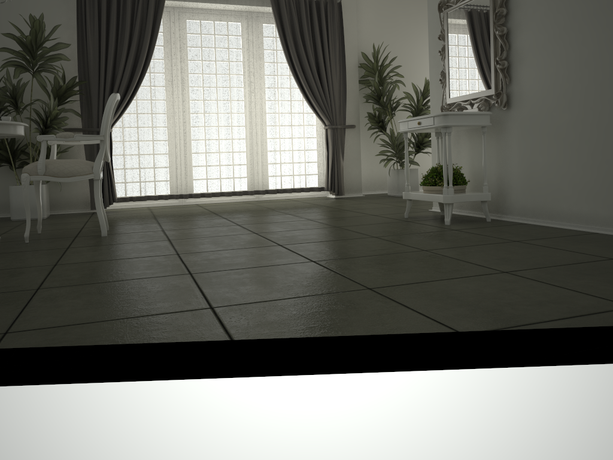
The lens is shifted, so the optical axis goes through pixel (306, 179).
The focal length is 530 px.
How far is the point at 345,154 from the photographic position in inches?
283

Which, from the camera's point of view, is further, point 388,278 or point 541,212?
point 541,212

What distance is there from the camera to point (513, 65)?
3.80 m

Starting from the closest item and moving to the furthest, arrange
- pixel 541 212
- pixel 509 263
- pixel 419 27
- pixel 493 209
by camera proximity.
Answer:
pixel 509 263, pixel 541 212, pixel 493 209, pixel 419 27

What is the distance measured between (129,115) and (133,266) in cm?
405

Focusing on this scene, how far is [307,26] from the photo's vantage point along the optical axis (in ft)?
22.2

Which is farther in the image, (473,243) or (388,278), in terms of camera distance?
(473,243)

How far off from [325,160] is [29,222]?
4.09 metres

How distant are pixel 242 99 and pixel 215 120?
44 centimetres

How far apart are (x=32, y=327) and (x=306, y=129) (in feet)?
17.9

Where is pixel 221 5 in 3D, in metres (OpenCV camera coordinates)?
(-1.06, -2.16, 6.54)

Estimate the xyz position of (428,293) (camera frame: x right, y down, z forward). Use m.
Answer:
(0.43, 0.40, 1.87)

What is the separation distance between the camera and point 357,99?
7227 millimetres

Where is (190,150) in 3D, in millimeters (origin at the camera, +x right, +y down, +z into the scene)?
(-1425, -361, 6500)

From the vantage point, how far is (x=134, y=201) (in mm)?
6228

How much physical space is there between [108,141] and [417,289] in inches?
122

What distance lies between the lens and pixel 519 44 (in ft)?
12.2

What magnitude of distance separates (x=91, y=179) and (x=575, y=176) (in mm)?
4905

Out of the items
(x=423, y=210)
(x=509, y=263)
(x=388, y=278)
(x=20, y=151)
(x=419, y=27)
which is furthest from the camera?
(x=419, y=27)

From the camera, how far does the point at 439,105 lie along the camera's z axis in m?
4.71

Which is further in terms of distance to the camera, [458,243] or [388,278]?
[458,243]

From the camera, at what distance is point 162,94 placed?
248 inches

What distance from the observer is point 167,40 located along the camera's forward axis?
20.8 ft
